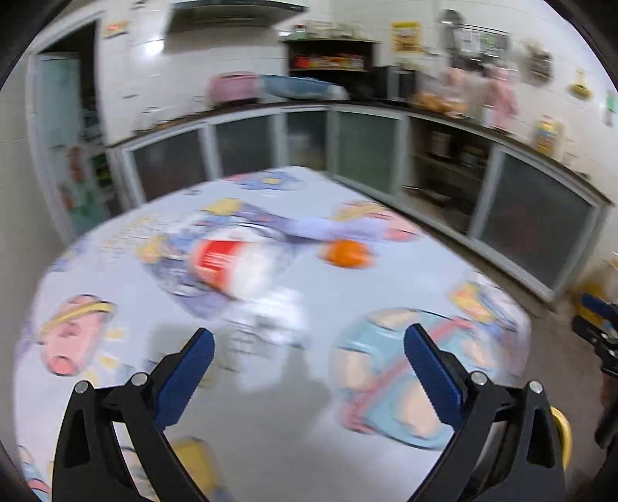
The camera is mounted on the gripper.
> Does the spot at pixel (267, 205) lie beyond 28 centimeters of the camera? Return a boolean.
True
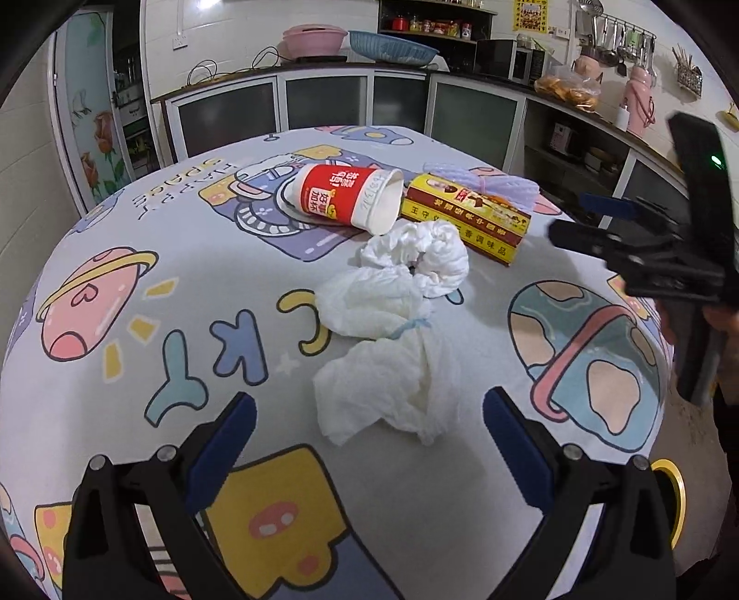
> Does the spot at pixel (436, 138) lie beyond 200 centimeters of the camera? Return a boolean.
False
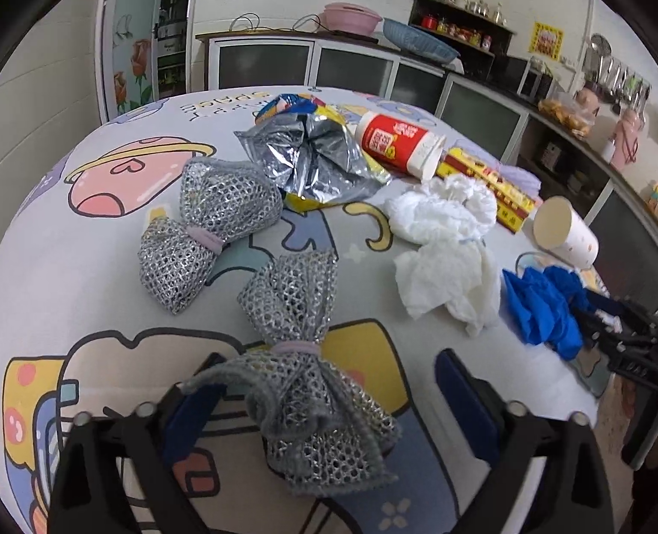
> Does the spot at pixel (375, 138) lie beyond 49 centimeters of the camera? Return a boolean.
False
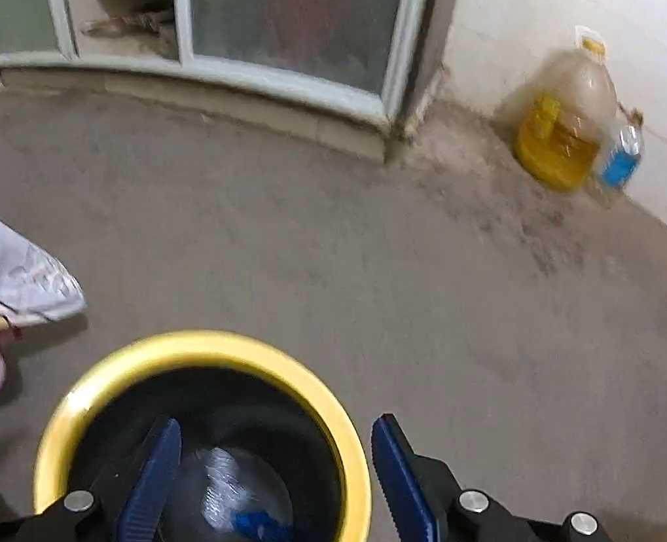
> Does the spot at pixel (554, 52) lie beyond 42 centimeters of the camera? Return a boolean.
True
